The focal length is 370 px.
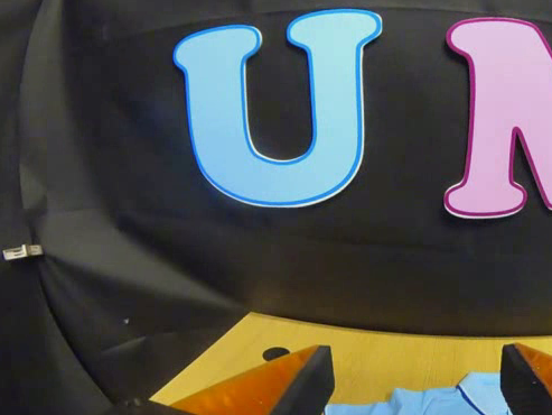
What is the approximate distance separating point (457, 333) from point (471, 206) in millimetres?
322

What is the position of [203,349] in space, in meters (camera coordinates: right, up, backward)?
(-0.202, -0.369, -0.790)

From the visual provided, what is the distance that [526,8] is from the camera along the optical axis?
0.31 metres

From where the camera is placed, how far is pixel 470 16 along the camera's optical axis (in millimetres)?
349

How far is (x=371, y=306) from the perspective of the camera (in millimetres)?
621

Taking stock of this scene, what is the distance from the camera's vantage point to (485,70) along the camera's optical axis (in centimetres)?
36.6

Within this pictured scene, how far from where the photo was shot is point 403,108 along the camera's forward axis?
0.44 m

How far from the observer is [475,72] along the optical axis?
373 mm

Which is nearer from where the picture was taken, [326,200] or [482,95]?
[482,95]

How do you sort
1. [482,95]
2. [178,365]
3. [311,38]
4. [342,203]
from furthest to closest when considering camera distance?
1. [178,365]
2. [342,203]
3. [311,38]
4. [482,95]

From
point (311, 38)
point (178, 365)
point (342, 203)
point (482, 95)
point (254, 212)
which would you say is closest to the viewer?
point (482, 95)

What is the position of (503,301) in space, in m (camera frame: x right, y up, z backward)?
(0.374, -0.194, -0.505)

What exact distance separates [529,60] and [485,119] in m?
0.11

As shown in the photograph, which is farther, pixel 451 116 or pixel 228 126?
pixel 228 126

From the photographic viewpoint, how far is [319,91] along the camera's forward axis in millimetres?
470

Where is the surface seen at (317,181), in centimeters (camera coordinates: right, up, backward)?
(6.1, 4.4, -52.6)

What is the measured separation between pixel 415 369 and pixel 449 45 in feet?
1.98

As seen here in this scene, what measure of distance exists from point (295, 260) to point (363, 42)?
0.42m

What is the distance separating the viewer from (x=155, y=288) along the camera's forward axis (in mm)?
836

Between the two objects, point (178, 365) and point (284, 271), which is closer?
point (284, 271)

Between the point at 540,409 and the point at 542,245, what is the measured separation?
48.3 centimetres

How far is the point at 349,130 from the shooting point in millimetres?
471

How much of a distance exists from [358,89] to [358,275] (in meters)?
0.35
